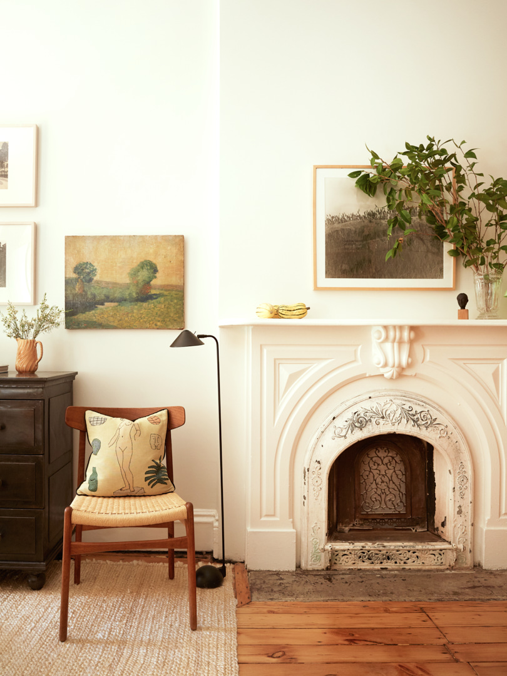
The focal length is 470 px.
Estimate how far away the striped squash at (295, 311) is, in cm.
247.3
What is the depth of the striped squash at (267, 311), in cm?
245.3
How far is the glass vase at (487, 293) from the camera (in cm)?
252.5
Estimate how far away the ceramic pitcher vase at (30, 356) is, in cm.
255.7
